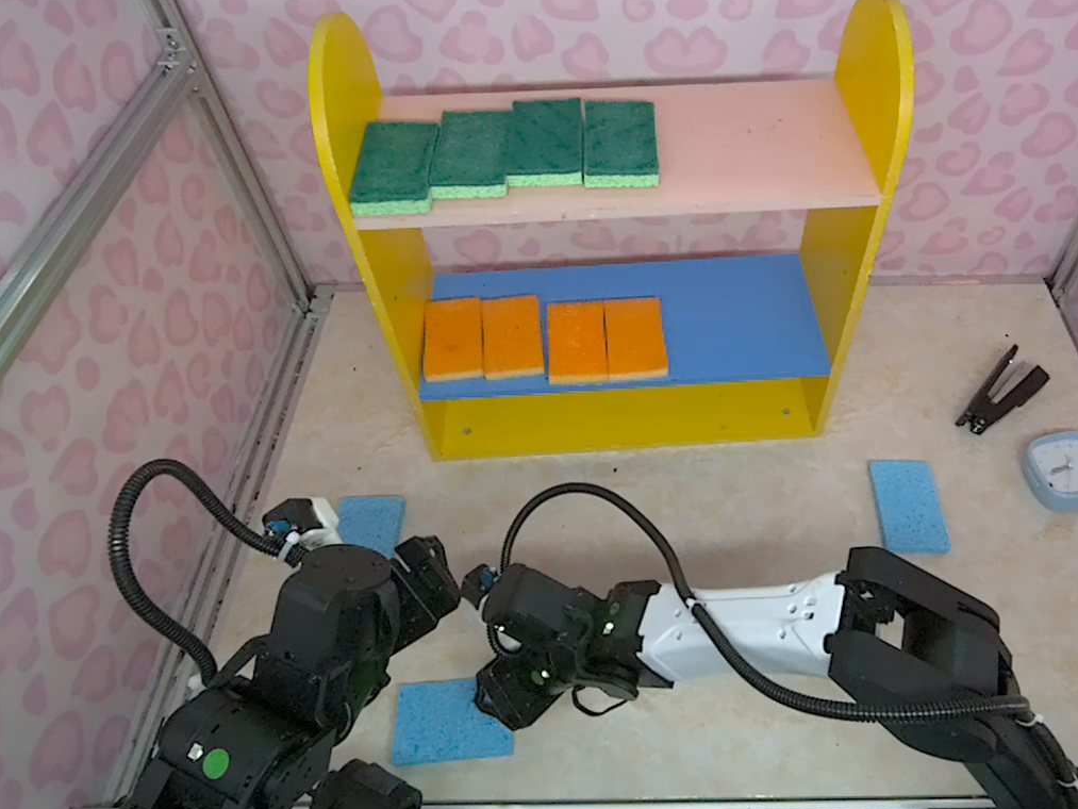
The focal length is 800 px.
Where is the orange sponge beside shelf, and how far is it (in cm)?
(636, 344), 95.0 cm
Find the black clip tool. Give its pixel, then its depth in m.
(985, 409), 1.050 m
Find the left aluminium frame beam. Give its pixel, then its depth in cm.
(129, 138), 82.6 cm
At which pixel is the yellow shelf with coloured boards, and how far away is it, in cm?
(696, 257), 121.8 cm
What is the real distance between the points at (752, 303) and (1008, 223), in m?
0.469
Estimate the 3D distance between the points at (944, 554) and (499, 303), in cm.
61.7
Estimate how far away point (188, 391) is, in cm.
99.4
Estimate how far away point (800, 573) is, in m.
0.937
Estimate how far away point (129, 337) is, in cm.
88.2
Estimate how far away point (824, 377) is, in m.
0.957
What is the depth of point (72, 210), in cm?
75.3
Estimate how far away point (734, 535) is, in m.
0.972
